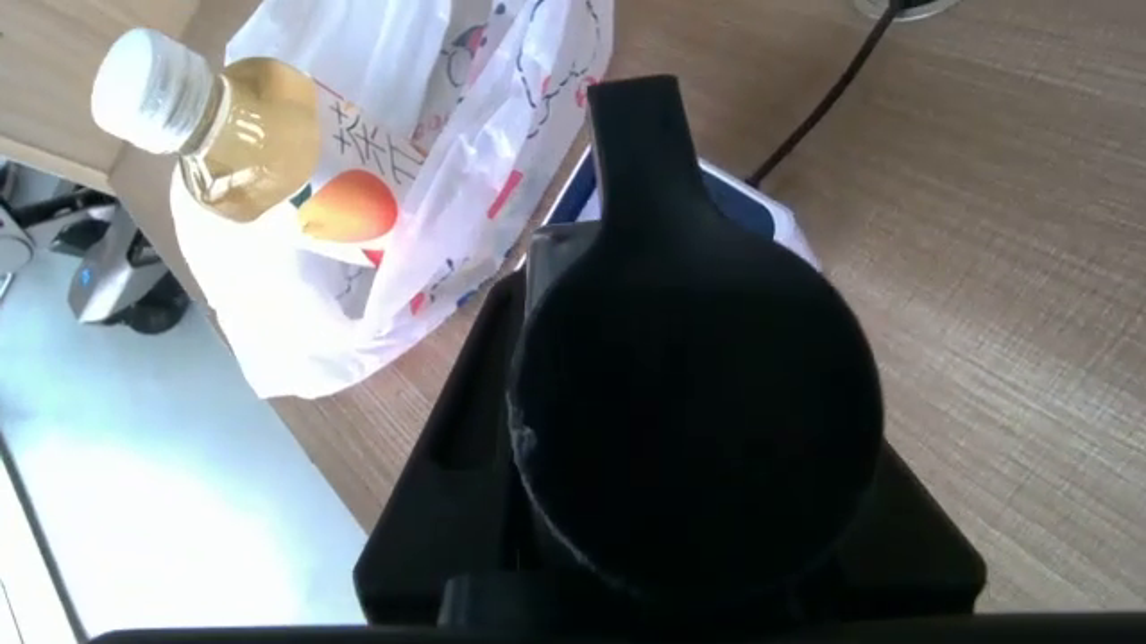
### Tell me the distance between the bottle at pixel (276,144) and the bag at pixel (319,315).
Approximately 9.7 cm

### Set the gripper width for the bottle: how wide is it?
Approximately 6.8 cm

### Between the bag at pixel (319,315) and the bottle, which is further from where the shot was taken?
The bag

